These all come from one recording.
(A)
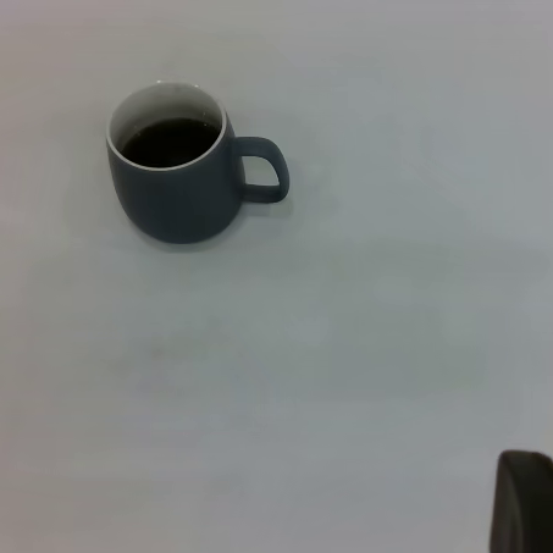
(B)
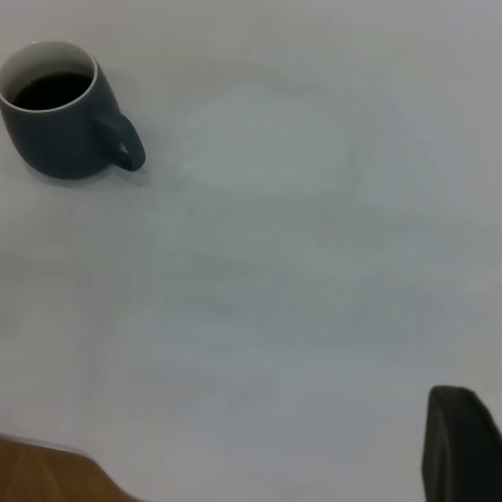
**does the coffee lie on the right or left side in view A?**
Left.

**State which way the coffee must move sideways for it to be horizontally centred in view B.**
Right.

